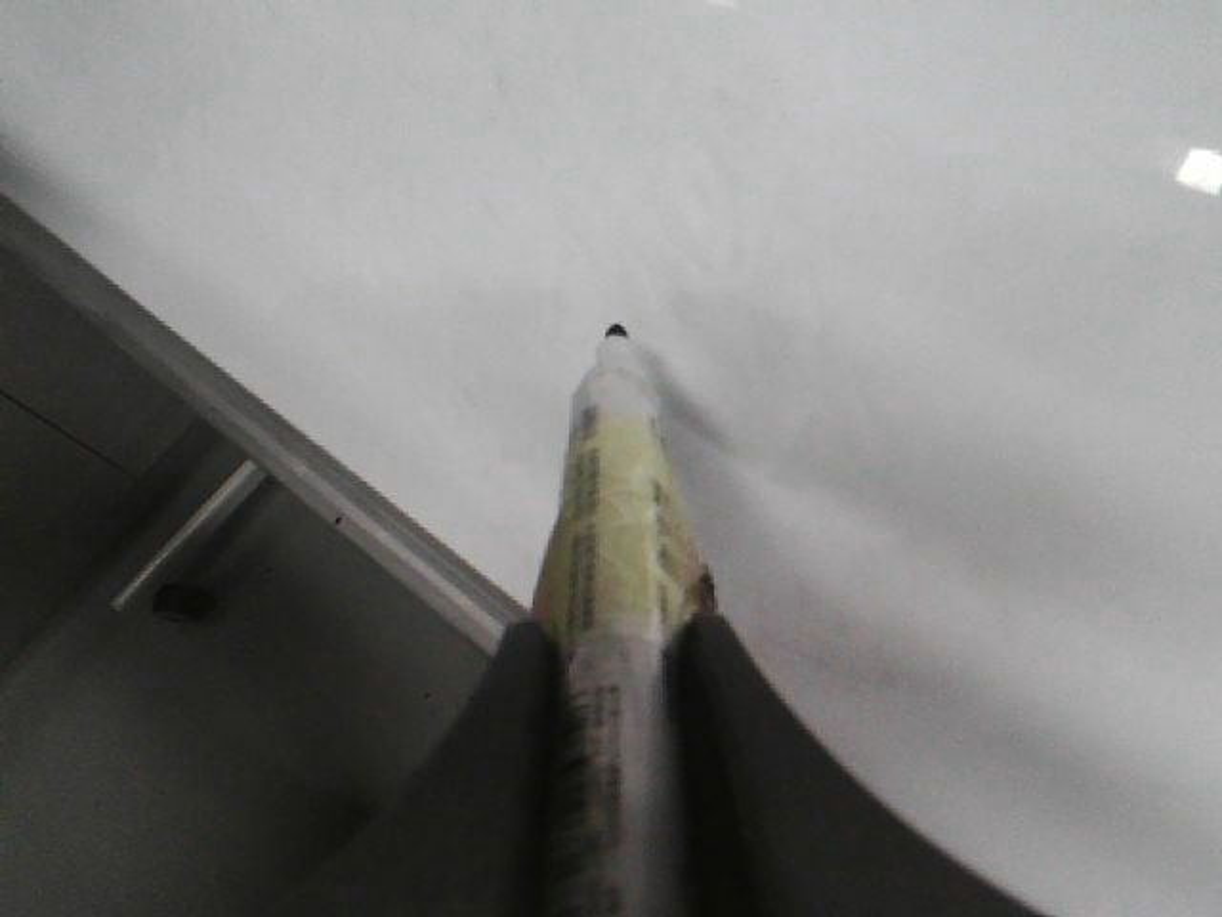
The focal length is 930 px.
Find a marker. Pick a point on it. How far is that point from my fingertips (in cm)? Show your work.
Where the fingertips would meet: at (623, 692), depth ≈ 11.7 cm
Marker: at (625, 577), depth ≈ 11.5 cm
Ahead = object depth − fingertip depth = 11.5 − 11.7 = -0.2 cm
Right of the fingertips ≈ 0.0 cm
Down from the fingertips ≈ -1.5 cm
Straight-line distance = √(ahead² + right² + down²) = √((-0.2)² + 0.0² + (-1.5)²) = 1.5 cm
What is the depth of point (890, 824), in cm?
7.3
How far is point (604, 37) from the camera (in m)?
0.18
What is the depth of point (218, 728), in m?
1.13
